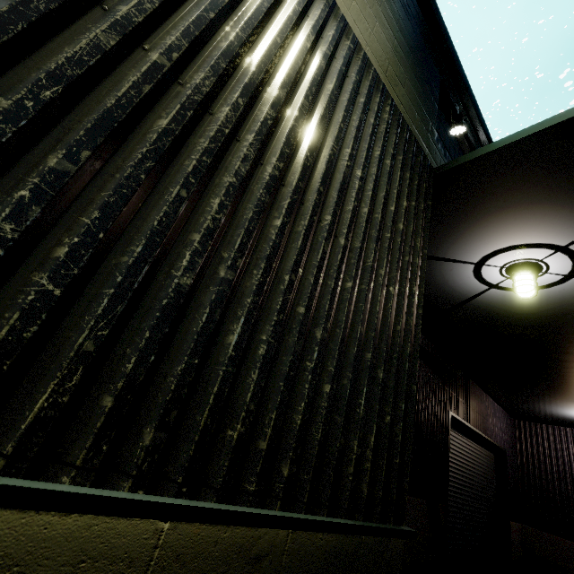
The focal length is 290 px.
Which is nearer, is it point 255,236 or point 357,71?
point 255,236

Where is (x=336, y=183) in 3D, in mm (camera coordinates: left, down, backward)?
(-339, -705, -1953)

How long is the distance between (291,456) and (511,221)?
12.8 ft

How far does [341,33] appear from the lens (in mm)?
2342

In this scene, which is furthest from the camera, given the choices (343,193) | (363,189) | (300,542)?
(363,189)

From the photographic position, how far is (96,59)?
104 cm

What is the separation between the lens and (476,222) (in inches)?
147

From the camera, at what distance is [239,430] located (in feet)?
3.89

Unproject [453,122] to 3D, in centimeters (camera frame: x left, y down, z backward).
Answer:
(-272, -269, -469)

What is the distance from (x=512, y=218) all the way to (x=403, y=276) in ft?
7.38

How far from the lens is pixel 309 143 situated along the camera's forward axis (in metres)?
1.82

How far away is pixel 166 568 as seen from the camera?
933 mm

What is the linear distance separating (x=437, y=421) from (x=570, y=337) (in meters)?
3.21

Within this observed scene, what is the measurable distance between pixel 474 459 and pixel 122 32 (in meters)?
11.8

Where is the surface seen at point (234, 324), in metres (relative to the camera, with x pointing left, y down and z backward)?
(0.23, 0.16, -1.25)

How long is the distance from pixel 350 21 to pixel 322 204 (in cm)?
193

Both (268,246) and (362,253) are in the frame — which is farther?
(362,253)

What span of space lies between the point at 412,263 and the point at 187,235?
6.77 ft

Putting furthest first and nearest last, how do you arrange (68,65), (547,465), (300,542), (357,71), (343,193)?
(547,465)
(357,71)
(343,193)
(300,542)
(68,65)

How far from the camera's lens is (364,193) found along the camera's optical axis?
2186 millimetres

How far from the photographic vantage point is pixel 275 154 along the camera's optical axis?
1.59m

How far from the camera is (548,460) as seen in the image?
400 inches

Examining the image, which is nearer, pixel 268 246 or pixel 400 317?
pixel 268 246
